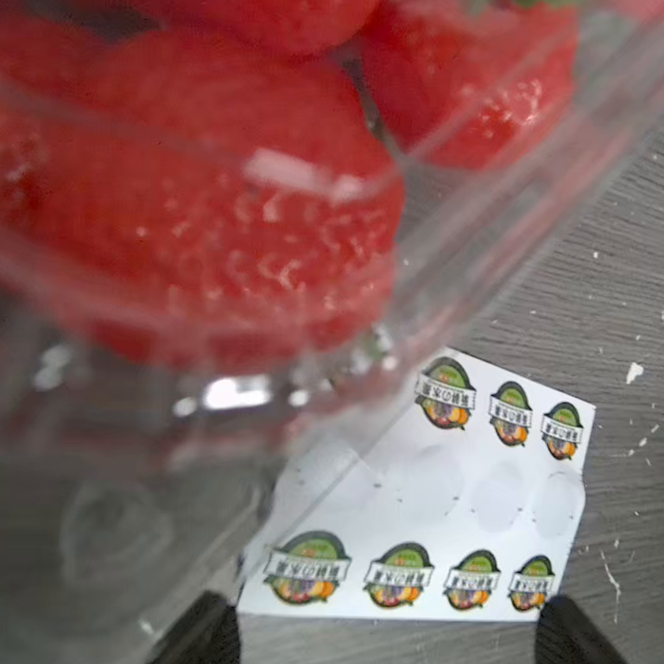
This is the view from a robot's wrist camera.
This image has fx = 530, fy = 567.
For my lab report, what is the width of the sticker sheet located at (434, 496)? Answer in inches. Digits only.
2.7
